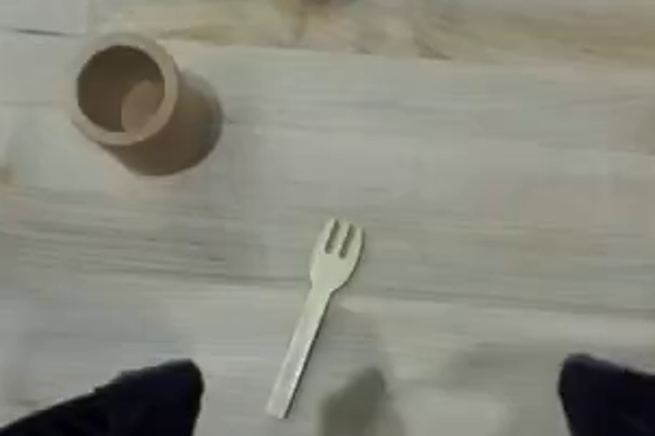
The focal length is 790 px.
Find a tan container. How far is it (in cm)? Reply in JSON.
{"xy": [144, 107], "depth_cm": 42.9}
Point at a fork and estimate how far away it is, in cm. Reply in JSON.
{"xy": [337, 252], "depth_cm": 43.4}
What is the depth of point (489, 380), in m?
0.428
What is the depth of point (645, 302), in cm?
42.8
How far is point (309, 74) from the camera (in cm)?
44.6
